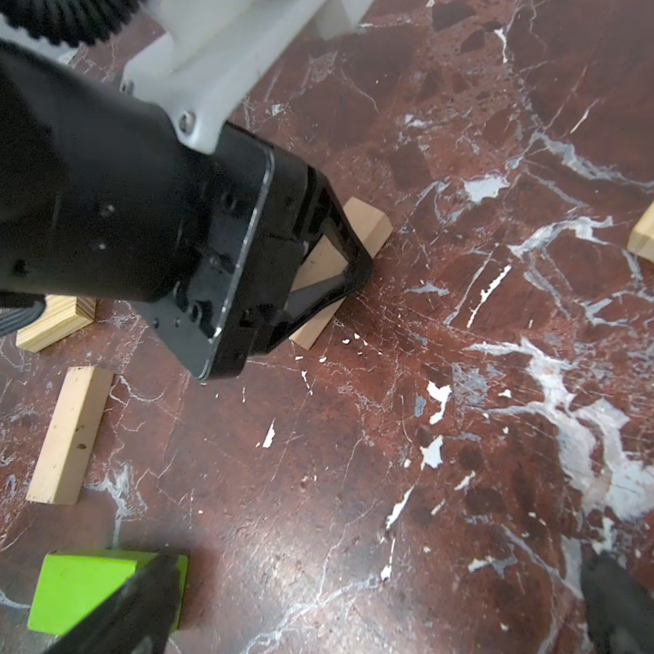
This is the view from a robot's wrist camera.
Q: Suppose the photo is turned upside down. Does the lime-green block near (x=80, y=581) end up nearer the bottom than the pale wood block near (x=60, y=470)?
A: No
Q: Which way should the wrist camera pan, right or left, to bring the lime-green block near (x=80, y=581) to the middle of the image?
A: Left
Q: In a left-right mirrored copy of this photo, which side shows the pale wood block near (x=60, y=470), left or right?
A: Right
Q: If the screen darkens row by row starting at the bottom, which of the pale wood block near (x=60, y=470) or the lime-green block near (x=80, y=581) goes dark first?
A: The lime-green block
